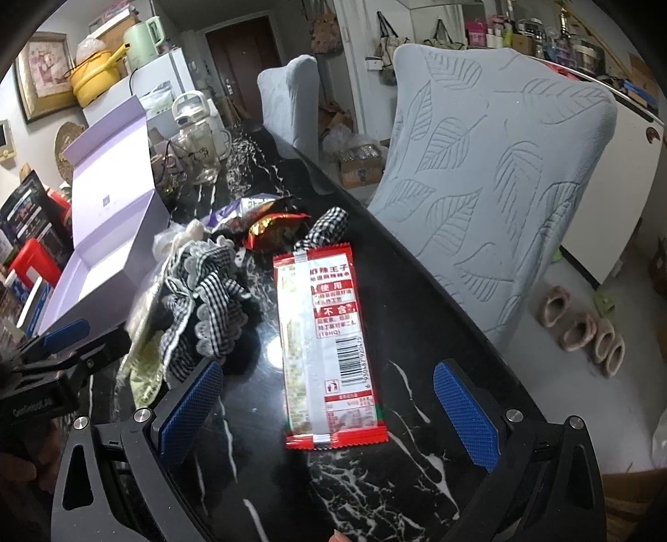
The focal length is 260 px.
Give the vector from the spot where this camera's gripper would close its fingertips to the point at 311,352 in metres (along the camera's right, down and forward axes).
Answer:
(-0.012, 0.005, 0.024)

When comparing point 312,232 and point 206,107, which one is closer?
point 312,232

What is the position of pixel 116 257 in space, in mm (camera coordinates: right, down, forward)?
(-371, -46, 334)

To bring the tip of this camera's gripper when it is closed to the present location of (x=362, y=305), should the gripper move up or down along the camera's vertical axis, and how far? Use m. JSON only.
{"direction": "up", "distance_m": 0.020}

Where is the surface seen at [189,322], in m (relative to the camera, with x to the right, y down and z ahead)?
(-0.095, 0.026, 0.155)

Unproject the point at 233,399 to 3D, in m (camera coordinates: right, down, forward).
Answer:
(-0.067, 0.081, 0.159)

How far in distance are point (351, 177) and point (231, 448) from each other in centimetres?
176.5

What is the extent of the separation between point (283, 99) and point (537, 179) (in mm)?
693

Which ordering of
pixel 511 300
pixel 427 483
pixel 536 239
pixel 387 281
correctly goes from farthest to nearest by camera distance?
pixel 511 300
pixel 536 239
pixel 387 281
pixel 427 483

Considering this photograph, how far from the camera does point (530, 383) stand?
2.399 feet

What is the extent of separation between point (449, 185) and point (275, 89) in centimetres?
65.4

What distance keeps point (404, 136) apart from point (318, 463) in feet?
1.798

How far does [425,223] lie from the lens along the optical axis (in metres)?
0.445

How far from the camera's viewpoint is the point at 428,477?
10.6 cm

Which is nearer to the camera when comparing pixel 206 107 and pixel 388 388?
pixel 388 388

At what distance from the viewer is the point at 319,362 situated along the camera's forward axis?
149mm

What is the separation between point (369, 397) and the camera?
136mm

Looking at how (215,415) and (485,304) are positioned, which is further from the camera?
(485,304)

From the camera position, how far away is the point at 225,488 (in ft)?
0.378

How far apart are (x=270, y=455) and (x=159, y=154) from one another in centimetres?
72.7

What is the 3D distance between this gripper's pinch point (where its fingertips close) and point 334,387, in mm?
27

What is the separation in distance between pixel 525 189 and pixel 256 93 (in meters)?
3.988

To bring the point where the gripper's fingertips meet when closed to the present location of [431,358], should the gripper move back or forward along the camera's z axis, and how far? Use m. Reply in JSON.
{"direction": "forward", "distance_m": 0.026}

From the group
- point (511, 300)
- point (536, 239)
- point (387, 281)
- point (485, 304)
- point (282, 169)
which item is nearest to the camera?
point (387, 281)

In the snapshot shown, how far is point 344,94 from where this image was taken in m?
1.828

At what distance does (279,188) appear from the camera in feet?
1.135

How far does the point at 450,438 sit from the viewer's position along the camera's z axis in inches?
4.63
